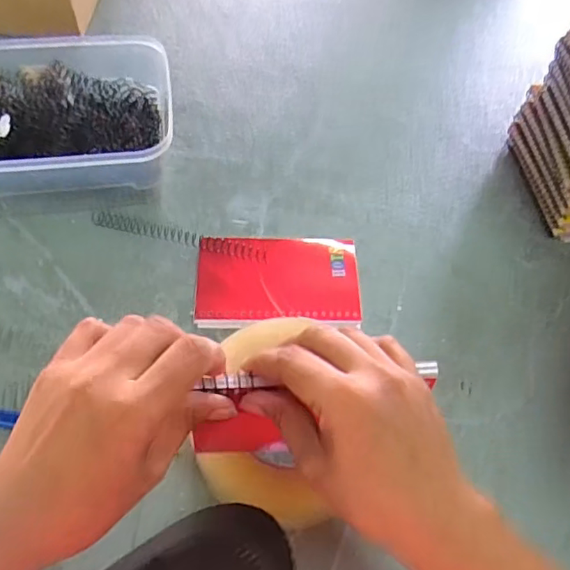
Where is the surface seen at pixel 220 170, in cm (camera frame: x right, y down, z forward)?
(-6.2, -11.1, 53.7)

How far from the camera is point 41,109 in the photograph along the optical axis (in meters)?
0.48

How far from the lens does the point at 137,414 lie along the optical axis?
0.749 ft

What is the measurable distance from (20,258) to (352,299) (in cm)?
28.0

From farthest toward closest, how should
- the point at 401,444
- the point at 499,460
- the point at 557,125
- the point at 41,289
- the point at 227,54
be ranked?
the point at 227,54 > the point at 557,125 > the point at 41,289 > the point at 499,460 > the point at 401,444

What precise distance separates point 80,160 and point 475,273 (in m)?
0.34

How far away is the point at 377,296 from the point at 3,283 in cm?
30.7

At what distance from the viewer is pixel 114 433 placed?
0.739ft

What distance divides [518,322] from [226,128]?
1.088 feet

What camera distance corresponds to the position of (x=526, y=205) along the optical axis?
536mm

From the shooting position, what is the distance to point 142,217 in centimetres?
50.0

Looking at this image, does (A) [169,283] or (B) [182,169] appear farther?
(B) [182,169]

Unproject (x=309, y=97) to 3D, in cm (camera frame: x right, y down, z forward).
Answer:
(2.7, -20.4, 60.4)

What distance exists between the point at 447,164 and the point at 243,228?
22.2 cm

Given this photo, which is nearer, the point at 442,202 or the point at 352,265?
the point at 352,265

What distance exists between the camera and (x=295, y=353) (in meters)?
0.26

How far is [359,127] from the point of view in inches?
22.86

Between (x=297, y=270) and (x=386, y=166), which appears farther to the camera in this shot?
(x=386, y=166)

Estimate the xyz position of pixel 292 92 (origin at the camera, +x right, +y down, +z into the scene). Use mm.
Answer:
(8, -210, 605)

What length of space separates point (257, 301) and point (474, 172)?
271mm

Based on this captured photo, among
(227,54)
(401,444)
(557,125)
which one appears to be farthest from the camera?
(227,54)

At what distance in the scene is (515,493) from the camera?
38.4 centimetres

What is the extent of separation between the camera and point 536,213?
1.737 feet
